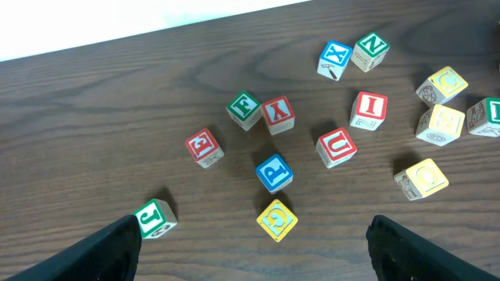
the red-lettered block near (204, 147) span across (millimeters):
29
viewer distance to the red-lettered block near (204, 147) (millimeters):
280
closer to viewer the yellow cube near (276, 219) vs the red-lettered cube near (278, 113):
yellow cube
